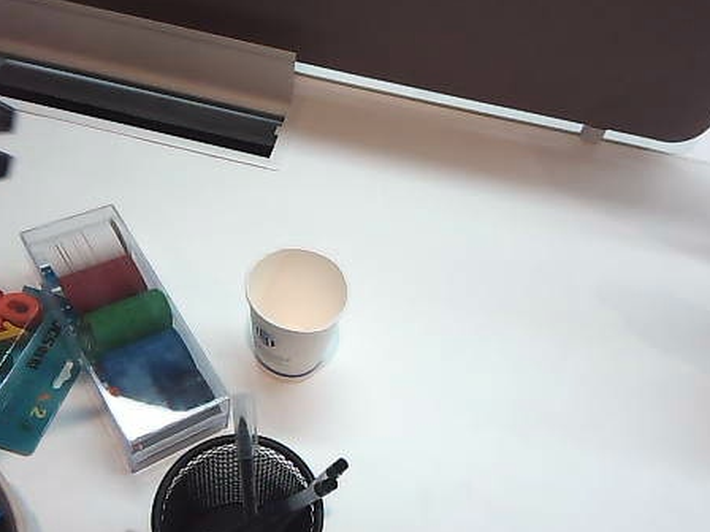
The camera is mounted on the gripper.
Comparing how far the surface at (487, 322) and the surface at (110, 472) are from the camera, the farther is the surface at (487, 322).
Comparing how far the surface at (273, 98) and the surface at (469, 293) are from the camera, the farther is the surface at (273, 98).
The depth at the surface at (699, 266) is 691 mm.
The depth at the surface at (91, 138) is 686 mm.
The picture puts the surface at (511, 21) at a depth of 690 mm.
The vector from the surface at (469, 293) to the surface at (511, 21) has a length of 263 mm.
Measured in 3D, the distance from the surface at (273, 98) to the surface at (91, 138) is 189 mm.
